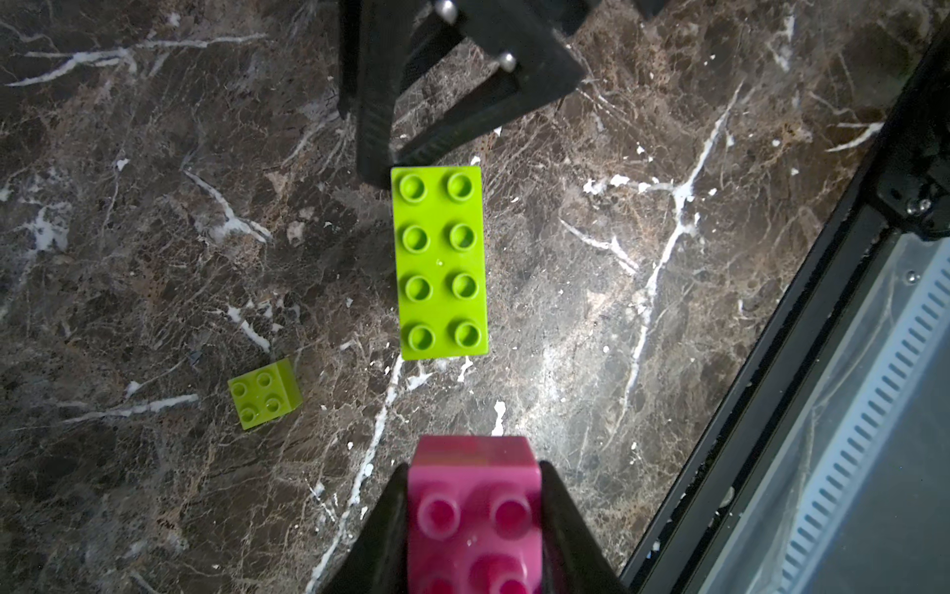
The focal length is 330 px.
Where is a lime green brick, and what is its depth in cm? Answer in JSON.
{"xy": [437, 194], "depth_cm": 11.8}
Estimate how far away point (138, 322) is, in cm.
22.5
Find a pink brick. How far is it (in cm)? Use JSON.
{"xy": [473, 477], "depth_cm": 7.9}
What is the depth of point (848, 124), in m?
0.277
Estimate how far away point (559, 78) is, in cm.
9.9
